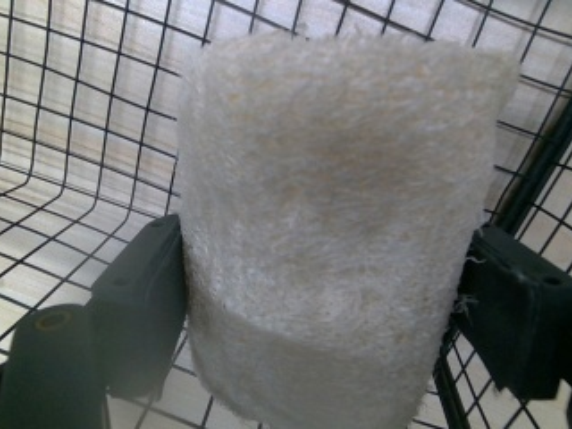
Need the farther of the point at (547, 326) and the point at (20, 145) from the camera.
The point at (20, 145) is deeper.
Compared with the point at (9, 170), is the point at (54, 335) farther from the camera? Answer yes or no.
No
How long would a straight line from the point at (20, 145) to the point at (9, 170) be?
1.2 centimetres or so.
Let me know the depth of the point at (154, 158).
About 13.5 centimetres from the camera.
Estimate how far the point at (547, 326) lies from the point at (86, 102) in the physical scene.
The distance is about 14.3 centimetres.
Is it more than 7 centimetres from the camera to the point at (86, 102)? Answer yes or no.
Yes
